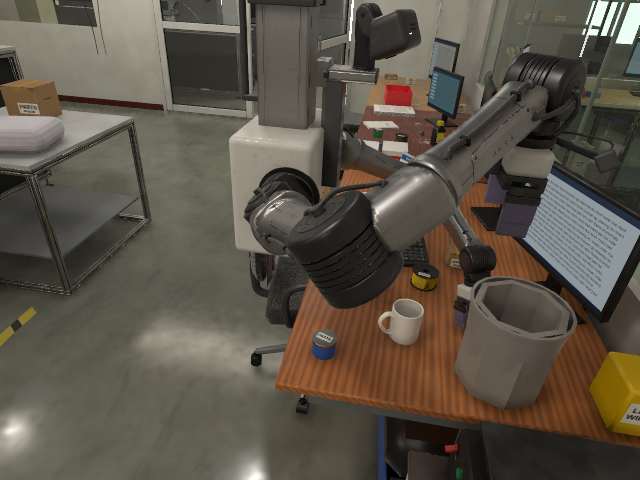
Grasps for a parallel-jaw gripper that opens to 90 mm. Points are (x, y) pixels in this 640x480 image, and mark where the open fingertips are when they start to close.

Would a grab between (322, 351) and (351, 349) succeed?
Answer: No

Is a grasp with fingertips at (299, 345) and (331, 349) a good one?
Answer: No

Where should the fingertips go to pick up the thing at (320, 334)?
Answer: [[307, 345], [339, 347]]

